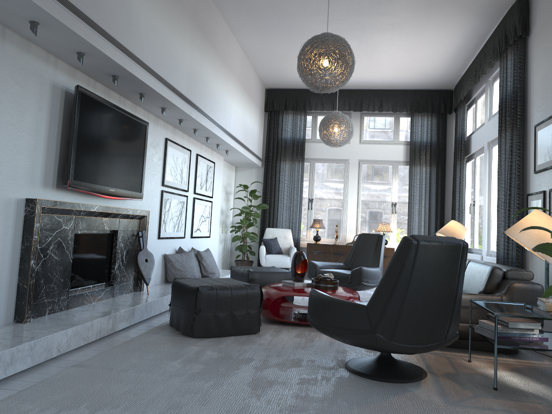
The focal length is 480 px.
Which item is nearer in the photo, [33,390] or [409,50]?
[33,390]

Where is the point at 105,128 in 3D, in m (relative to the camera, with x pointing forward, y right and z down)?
(3.69, -1.31, -0.46)

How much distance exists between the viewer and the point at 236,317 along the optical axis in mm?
3545

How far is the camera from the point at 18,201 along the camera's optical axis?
2.93 metres

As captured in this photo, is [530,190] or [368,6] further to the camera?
[368,6]

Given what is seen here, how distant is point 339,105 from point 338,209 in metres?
1.80

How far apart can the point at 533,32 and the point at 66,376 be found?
16.4ft

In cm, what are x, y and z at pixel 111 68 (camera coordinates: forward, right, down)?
(342, -118, -85)

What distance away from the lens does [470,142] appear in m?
7.19

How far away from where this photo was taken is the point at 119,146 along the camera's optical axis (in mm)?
3907

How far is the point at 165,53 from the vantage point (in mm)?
4084

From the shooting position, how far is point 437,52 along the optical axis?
645cm

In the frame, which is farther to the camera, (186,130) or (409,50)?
(409,50)

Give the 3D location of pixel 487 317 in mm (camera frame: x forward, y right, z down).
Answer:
(2921, 1294, 791)

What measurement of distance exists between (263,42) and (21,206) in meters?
4.31

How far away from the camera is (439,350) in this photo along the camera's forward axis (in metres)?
3.41

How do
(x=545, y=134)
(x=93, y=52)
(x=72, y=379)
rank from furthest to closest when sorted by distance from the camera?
1. (x=545, y=134)
2. (x=93, y=52)
3. (x=72, y=379)

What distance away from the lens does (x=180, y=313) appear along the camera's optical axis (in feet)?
11.7

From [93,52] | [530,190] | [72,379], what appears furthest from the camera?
[530,190]

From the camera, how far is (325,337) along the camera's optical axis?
3.60 m

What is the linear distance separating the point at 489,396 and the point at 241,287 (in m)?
1.80

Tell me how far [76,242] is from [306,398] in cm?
216

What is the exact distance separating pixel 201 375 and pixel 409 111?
21.5 ft
